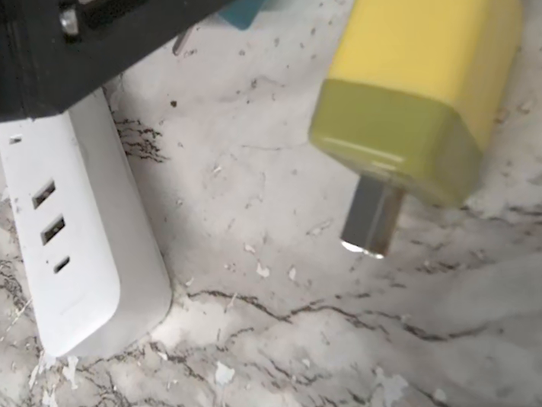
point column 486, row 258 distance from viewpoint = 5.1 inches.
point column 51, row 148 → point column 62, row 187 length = 0.7 inches.
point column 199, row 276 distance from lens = 6.5 inches.
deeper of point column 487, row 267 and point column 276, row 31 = Point column 276, row 31.
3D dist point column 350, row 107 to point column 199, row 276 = 3.3 inches.
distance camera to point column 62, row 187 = 6.6 inches.
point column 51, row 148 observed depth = 6.8 inches.
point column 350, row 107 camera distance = 4.1 inches.
